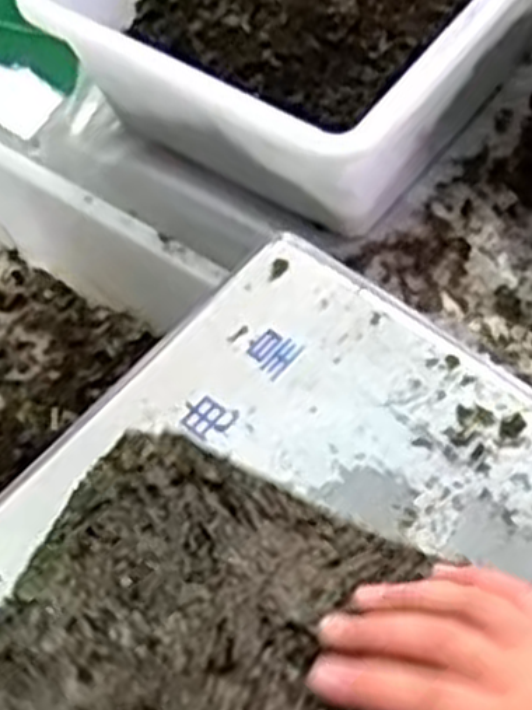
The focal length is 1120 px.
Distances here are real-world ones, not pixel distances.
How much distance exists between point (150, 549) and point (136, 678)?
0.215 feet

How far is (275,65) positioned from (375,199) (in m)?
0.11

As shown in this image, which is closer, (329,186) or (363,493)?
(363,493)

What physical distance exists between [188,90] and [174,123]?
70mm

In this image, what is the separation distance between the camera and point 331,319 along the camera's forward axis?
1.912ft

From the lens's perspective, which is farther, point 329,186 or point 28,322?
point 28,322

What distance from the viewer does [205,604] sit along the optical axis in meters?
0.46

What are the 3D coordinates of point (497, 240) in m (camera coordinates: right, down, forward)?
(0.150, -0.073, 0.735)

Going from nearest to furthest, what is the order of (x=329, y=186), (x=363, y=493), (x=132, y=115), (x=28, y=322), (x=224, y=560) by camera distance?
(x=224, y=560), (x=363, y=493), (x=329, y=186), (x=132, y=115), (x=28, y=322)

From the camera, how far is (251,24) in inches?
29.77

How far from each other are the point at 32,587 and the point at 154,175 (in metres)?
0.42

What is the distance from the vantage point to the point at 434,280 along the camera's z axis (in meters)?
0.72

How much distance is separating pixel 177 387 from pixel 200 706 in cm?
19.2

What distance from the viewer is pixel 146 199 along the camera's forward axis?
83.7cm

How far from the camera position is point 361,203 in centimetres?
70.8

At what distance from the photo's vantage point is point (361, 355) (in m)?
0.57

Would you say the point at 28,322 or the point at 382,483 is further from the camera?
the point at 28,322

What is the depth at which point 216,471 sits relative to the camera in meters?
0.52

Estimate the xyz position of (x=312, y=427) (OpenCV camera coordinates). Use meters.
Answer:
(0.023, 0.036, 0.549)

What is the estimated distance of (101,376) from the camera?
87.9 centimetres

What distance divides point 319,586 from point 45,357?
0.49 m

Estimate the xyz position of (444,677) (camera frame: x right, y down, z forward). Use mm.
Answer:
(65, 117, 393)

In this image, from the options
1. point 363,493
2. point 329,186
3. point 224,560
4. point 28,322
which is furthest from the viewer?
point 28,322
